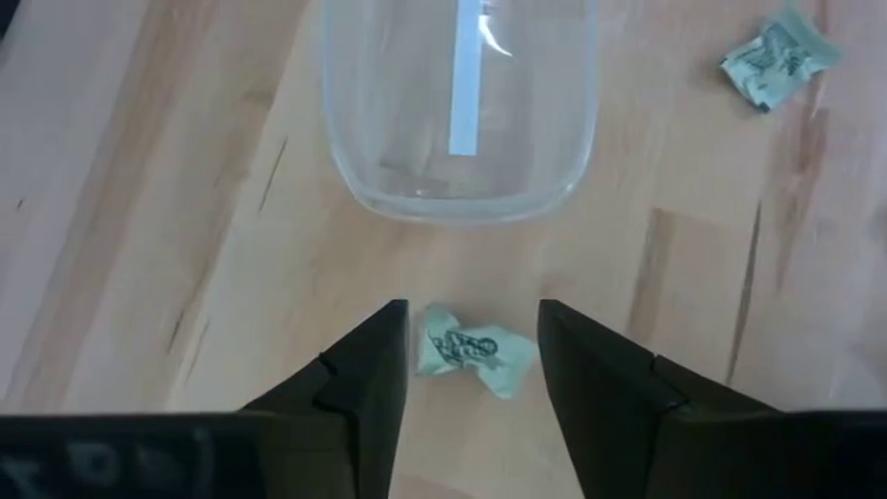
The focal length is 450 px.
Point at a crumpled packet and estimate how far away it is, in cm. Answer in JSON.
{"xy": [474, 351], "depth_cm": 17.7}
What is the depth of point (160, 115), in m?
0.204
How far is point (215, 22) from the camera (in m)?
0.209
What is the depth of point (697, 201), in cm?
19.0
